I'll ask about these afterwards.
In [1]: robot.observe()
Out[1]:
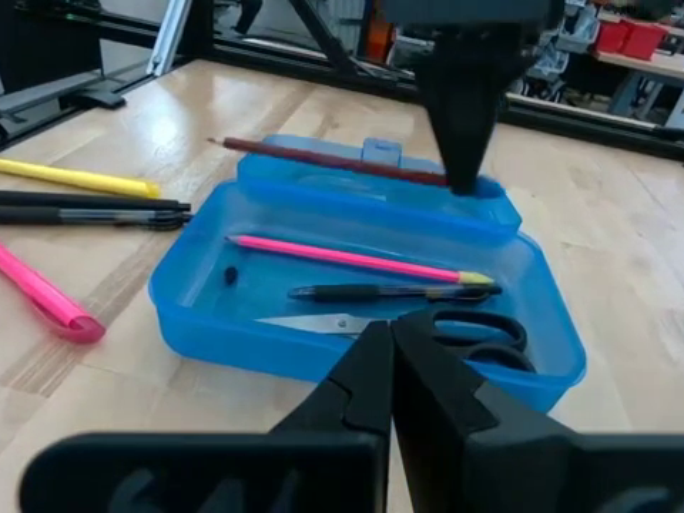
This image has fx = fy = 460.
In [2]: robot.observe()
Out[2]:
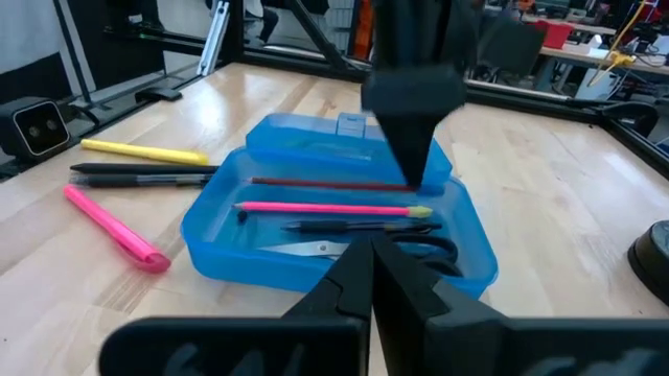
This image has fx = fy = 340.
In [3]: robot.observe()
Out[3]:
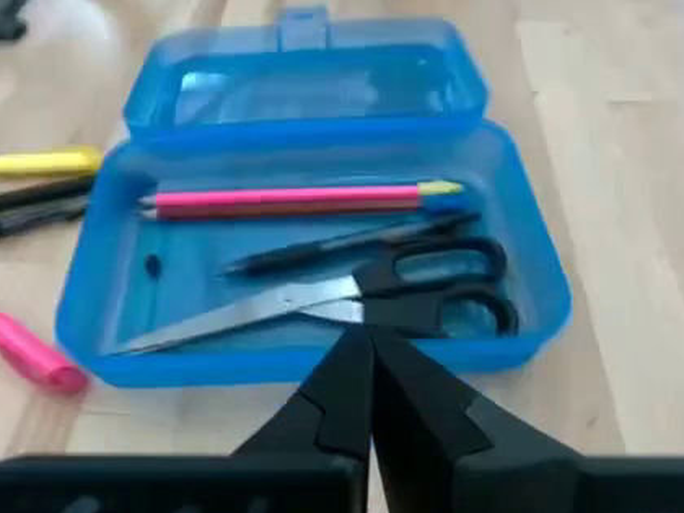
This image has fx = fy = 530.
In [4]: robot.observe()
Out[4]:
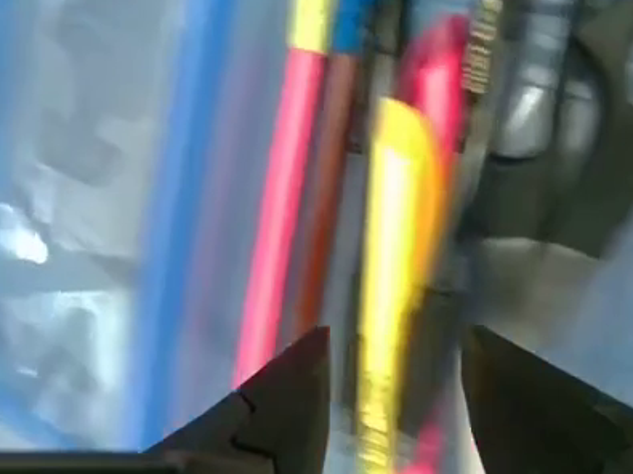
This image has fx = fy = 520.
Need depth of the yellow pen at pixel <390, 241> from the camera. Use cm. 11.7 cm
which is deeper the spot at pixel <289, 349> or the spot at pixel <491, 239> the spot at pixel <491, 239>
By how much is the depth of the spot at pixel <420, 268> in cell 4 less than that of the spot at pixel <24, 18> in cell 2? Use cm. 158.9 cm
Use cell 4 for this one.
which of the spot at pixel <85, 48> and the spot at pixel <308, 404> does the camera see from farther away the spot at pixel <85, 48>
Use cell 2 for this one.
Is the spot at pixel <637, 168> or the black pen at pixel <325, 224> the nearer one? the black pen at pixel <325, 224>
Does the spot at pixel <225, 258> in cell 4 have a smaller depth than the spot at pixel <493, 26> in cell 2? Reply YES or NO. YES
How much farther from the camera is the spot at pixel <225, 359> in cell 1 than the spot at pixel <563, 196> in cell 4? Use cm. 10.7 cm
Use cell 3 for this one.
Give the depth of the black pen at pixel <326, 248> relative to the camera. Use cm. 26.5 cm
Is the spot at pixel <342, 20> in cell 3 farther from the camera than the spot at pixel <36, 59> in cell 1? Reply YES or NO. NO
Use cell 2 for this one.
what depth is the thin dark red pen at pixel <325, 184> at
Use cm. 32.6 cm
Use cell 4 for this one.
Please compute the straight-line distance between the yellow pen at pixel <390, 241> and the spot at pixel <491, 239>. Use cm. 2.6 cm
